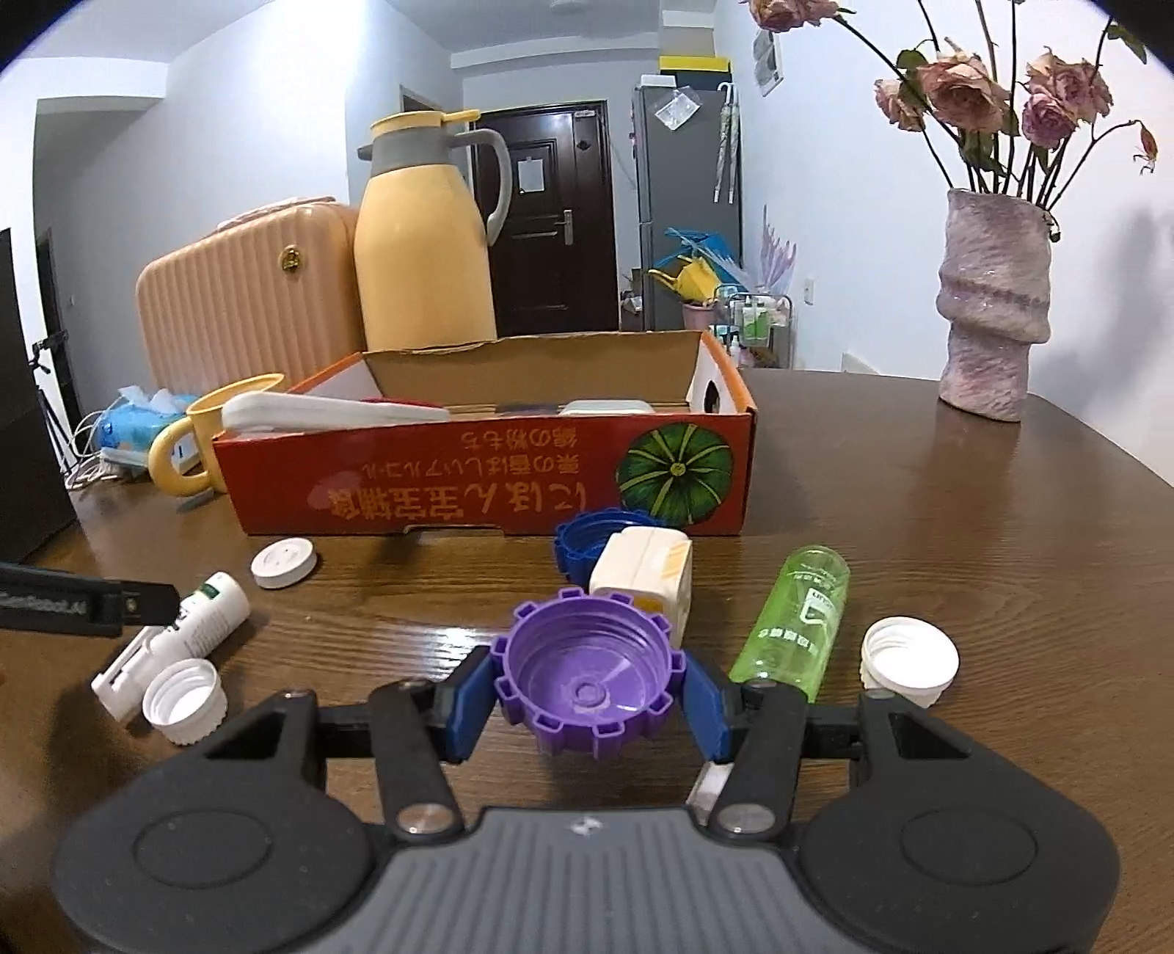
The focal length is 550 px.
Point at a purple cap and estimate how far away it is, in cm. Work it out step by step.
Pixel: (588, 674)
Opposite edges: (493, 660), (679, 687)
Size in pixels = √((679 - 493)² + (687 - 660)²) = 188 px
Physical size ≈ 4.4 cm
Depth = focal length · physical size / size in pixels = 550 · 4.4 / 188 = 12.9 cm
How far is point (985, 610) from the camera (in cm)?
21.6
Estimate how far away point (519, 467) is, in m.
0.273
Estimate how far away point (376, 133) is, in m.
0.402
